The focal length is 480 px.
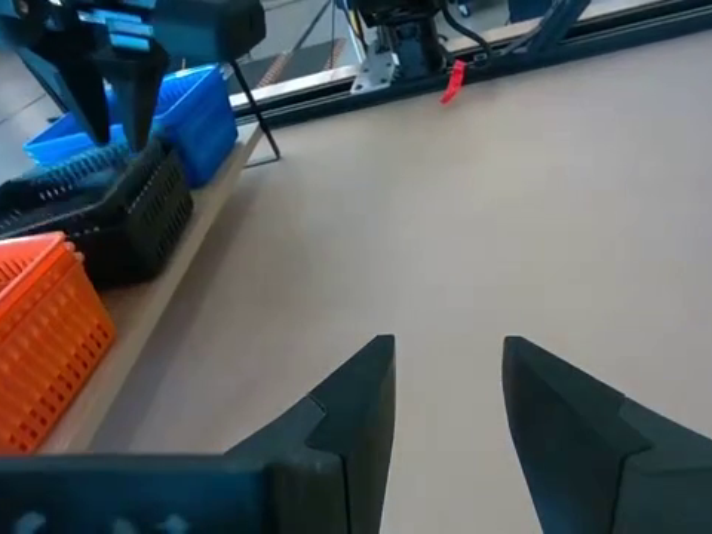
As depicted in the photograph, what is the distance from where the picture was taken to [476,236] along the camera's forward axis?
1.121 feet

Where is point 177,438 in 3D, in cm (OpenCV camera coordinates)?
(-10.8, 10.5, 30.4)

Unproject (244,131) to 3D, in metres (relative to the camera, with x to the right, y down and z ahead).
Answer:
(-0.116, -0.142, 0.518)

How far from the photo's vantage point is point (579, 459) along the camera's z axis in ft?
0.22

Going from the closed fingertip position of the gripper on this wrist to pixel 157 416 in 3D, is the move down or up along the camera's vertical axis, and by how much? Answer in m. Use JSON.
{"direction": "down", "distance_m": 0.076}

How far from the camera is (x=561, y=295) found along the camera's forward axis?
0.907ft

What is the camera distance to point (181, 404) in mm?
323

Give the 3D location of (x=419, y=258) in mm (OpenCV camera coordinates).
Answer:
(46, -6, 345)

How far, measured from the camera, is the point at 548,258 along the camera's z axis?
30.2 cm

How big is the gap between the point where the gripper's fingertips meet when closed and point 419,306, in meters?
0.20

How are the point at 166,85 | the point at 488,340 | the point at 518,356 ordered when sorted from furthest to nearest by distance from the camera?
1. the point at 166,85
2. the point at 488,340
3. the point at 518,356

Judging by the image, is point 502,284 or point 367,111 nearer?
point 502,284

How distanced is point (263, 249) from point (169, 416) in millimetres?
155

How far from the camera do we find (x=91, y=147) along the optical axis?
42.3cm

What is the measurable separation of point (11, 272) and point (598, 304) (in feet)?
1.12

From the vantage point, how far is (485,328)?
27.9 centimetres

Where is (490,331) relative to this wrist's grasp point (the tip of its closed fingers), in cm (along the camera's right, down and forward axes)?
(5.8, 1.8, 17.0)

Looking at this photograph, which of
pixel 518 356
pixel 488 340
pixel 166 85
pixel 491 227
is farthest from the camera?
pixel 166 85

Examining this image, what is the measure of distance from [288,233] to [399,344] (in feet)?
0.57

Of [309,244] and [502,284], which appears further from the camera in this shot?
[309,244]

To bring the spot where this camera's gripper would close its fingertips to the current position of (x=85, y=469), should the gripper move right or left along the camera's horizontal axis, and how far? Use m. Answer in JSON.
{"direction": "left", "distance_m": 0.041}

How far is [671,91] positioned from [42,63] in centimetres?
46.3

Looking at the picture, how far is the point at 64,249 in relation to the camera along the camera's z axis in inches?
10.92

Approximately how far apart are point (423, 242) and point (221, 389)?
17.2cm

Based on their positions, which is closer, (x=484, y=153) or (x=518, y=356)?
(x=518, y=356)

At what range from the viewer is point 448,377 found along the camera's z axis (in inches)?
10.43

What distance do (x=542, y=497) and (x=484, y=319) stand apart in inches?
8.30
